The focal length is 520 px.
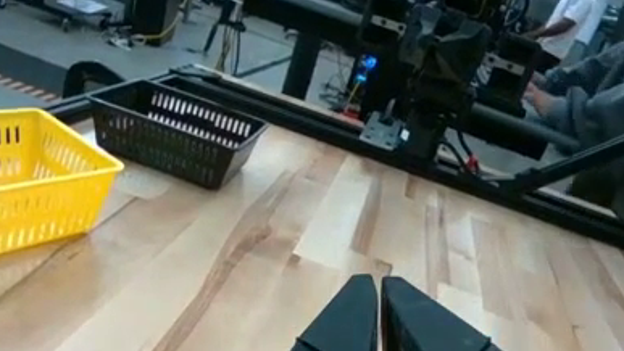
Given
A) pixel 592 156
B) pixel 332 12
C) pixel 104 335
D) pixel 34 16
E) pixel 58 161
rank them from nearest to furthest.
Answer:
1. pixel 104 335
2. pixel 58 161
3. pixel 592 156
4. pixel 332 12
5. pixel 34 16

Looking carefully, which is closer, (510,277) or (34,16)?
(510,277)

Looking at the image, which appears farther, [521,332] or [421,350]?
[521,332]

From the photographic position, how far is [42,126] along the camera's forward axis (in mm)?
418

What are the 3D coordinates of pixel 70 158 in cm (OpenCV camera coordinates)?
(-18.3, -1.2, 40.3)

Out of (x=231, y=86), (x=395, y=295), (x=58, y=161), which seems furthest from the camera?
(x=231, y=86)

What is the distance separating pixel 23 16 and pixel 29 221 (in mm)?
4559

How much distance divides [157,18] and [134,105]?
13.952ft

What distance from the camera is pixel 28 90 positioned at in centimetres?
288.8

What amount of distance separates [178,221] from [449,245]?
0.928 ft

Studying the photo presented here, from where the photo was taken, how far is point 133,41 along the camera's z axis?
4439 millimetres

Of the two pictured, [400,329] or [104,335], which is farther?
[104,335]

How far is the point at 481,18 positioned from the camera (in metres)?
0.54

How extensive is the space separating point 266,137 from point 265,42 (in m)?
4.37

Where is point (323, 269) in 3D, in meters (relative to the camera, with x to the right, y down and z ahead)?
(0.010, 0.080, 0.438)

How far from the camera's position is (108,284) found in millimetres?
346

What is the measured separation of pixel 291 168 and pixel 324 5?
1.830 ft

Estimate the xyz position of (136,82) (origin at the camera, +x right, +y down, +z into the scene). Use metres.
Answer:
(-0.191, -0.100, 0.584)

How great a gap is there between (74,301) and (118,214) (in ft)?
0.38

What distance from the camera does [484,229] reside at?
24.52 inches

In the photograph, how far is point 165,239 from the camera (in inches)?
16.28

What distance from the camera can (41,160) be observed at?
42.2 cm

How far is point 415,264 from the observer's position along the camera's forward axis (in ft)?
1.61
